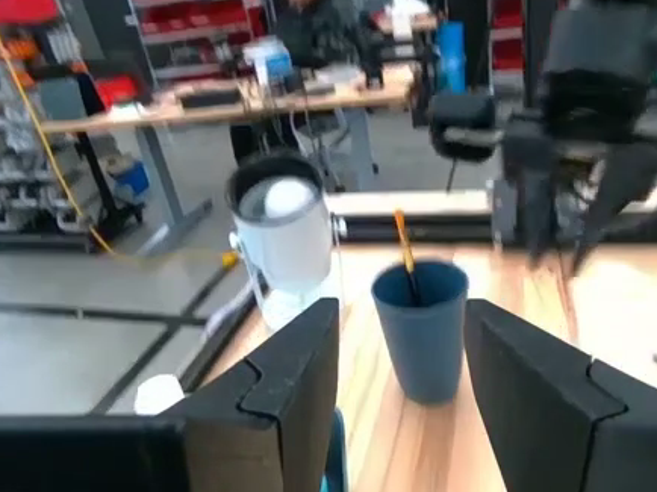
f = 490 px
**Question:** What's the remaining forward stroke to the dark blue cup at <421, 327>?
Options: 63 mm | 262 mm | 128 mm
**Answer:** 262 mm

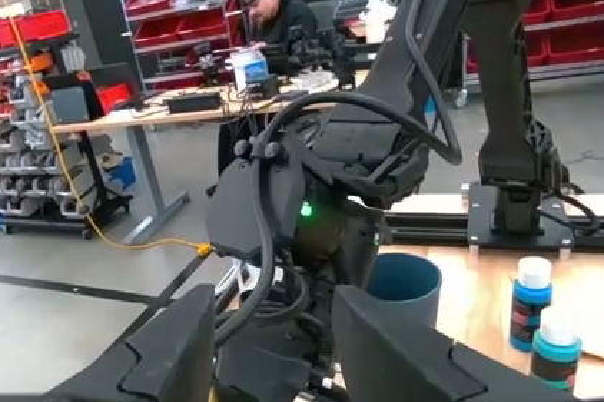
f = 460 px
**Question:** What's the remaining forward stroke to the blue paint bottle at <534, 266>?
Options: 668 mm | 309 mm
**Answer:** 309 mm

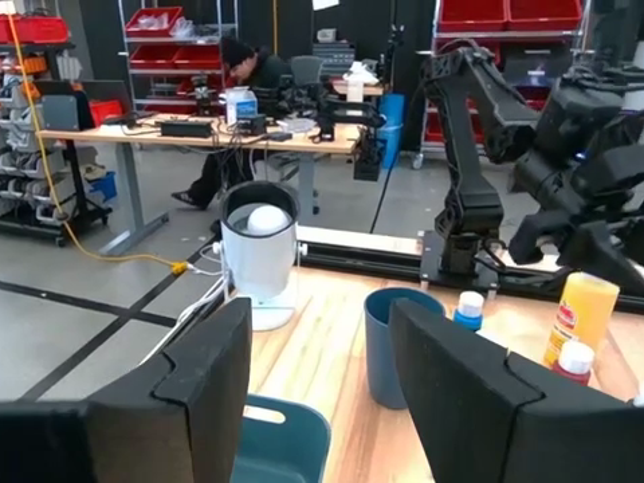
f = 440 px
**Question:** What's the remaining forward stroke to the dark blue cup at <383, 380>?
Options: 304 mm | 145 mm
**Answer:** 304 mm

